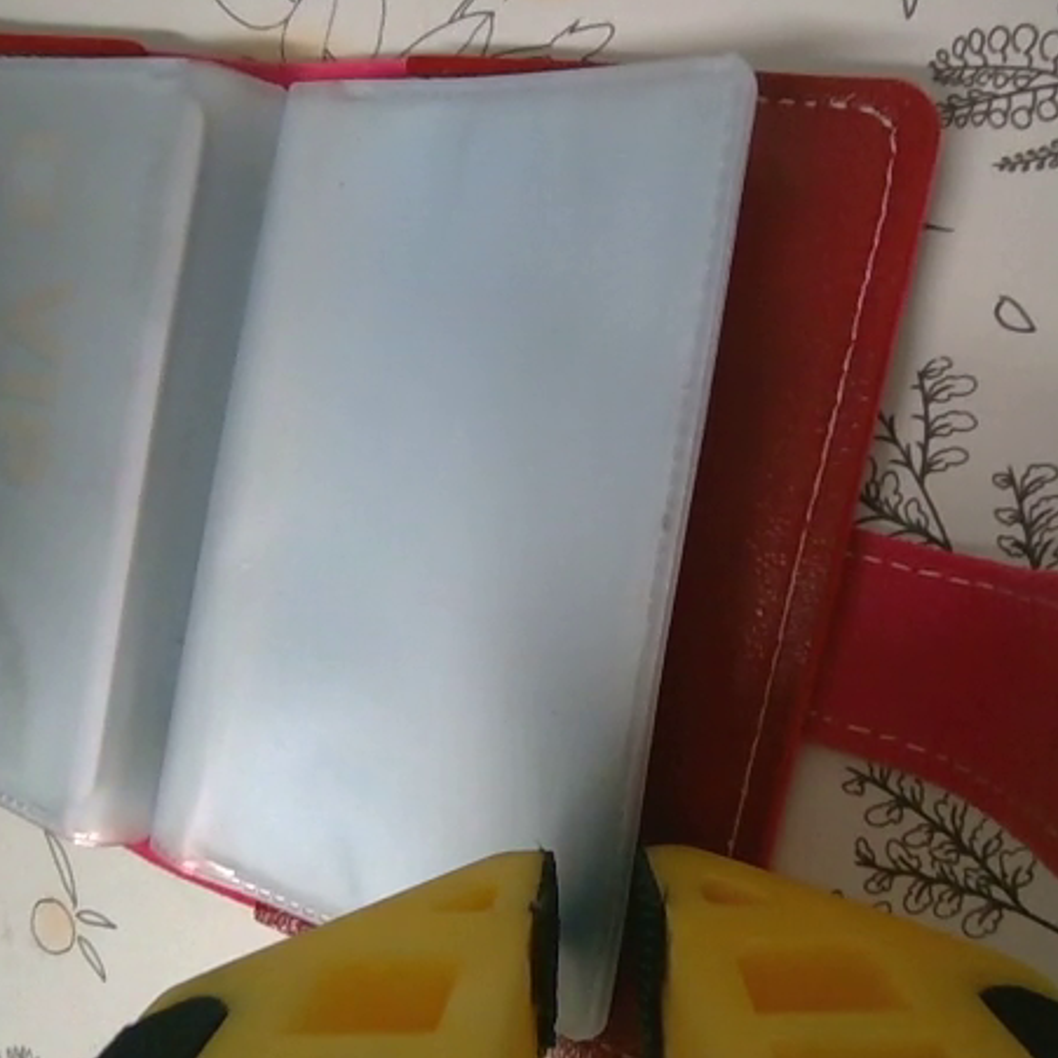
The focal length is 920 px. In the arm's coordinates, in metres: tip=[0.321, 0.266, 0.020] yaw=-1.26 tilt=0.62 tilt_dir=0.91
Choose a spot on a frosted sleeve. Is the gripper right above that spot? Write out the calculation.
Frosted sleeve: pixel (510, 496)
Going straight down, the gripper lands at: (598, 890)
Gap right in the image ≈ -0.005 m
Gap up in the image ≈ 0.040 m
Image right, in the arm's axes = (cos(yaw), sin(yaw)) = (cos(-1.26), sin(-1.26)) = (0.306, -0.952)
Image up, in the arm's axes = (-sin(yaw), cos(yaw)) = (0.952, 0.306)
Move = gap right × image right + gap up × image up = -0.005 × (0.306, -0.952) + 0.040 × (0.952, 0.306) = (0.037, 0.017) m
Goal = tip + move = (0.321, 0.266) + (0.037, 0.017) = (0.358, 0.283) m
Length of the move = √(0.037² + 0.017²) = 0.041 m
Lined up (within 0.02 m)? 0.041 ≥ 0.02, so no
